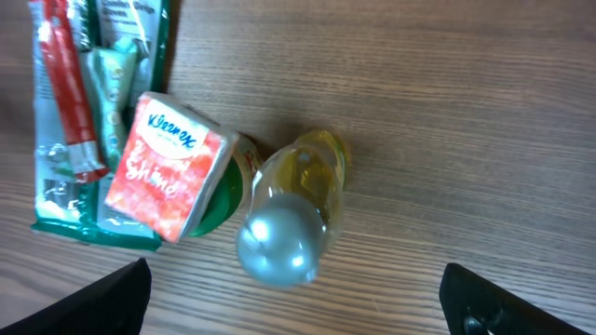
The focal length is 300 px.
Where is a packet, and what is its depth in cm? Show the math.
Position in the image: (179, 149)
Endpoints: (139, 221), (193, 111)
Apparent size = sqrt((193 - 139)**2 + (221 - 111)**2) = 123 px
Real size ~ 7.3 cm
Distance from the camera = focal length * real size / apparent size = 300 * 7.3 / 123 = 17.8 cm
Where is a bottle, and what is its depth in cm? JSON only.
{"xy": [291, 228], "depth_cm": 10.4}
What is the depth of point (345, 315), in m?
0.29
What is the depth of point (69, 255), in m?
0.34
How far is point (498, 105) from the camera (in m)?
0.23
